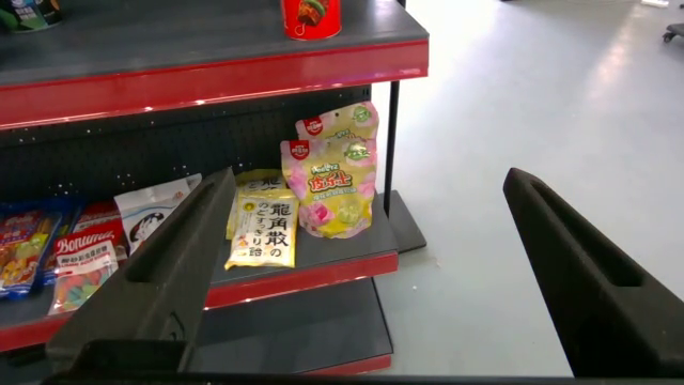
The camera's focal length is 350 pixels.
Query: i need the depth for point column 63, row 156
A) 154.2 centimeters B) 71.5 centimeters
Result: B
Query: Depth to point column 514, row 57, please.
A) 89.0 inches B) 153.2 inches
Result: A
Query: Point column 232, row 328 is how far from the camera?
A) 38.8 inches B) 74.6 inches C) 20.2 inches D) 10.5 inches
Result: A
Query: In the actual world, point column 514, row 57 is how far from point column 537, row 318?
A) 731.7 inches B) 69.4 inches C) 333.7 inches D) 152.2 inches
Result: B
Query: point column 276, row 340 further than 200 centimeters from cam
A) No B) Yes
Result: A
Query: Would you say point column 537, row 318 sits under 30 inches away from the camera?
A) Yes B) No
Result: B
